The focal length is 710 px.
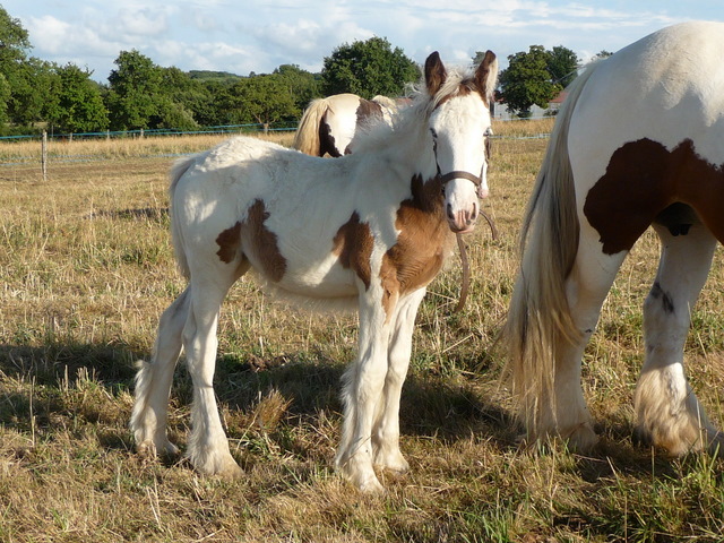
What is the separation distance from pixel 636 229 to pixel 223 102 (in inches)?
1882

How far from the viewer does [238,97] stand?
47.7 m

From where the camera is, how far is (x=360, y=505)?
304 cm

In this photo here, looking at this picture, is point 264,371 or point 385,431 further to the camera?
point 264,371

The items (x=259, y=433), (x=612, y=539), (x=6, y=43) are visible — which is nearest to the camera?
(x=612, y=539)

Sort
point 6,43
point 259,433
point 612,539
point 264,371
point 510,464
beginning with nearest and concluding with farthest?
point 612,539
point 510,464
point 259,433
point 264,371
point 6,43

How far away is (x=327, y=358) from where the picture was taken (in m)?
4.80

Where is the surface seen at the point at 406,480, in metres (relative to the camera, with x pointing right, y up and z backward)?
(0.21, -0.99, -3.36)

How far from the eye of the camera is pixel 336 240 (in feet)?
11.3

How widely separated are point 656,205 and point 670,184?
115mm

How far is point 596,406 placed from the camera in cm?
402

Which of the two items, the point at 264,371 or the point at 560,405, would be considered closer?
the point at 560,405

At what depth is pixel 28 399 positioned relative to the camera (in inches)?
172

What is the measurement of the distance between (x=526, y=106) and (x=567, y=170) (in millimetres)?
43037

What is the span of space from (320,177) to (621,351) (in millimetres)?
2329

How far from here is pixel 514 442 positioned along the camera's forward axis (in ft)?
12.0

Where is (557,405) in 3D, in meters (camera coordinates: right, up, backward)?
(1.00, -0.69, -3.66)

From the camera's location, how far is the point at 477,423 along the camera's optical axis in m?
3.90

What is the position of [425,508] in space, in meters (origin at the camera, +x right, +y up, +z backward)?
(0.27, -1.01, -3.04)

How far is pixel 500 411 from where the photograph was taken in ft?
13.2

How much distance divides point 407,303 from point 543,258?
730 millimetres

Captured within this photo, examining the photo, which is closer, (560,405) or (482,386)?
(560,405)

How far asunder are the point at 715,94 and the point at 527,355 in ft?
4.83
